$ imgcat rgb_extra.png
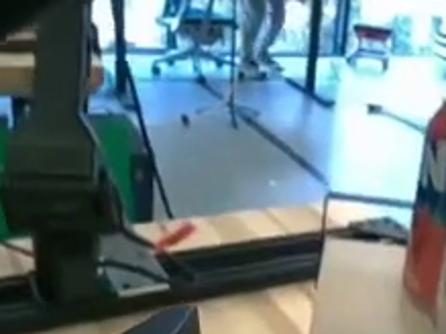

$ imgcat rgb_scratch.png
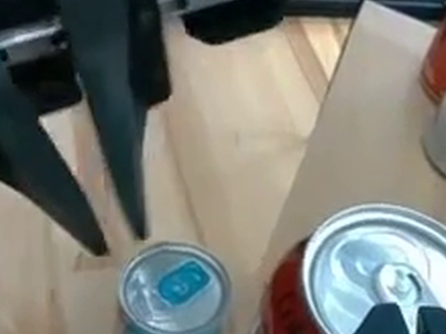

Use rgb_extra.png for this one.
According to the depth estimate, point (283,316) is 62.8 centimetres from the camera.
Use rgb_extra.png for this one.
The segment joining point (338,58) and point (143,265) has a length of 437.8 centimetres.
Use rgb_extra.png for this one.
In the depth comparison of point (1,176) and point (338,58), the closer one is point (1,176).
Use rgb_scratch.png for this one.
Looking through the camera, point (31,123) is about 20.0 centimetres away.
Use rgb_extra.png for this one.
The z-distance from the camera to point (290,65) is 477.0 centimetres.
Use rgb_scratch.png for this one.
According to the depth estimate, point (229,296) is 31.8 centimetres from the camera.
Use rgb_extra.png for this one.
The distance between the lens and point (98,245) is 62.0 centimetres.
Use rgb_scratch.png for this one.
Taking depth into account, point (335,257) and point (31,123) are 9.3 centimetres apart.
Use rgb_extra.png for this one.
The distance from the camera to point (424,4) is 470.7 centimetres.
